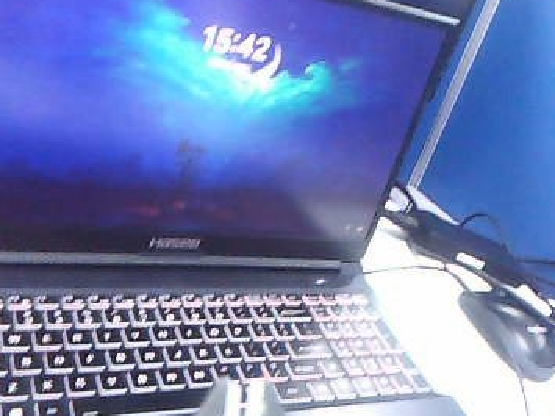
Along where the gripper points, the separation between its tips and the lid at (161, 104) is 0.35 m.
Relative to my fingers, the lid at (161, 104) is on my left.
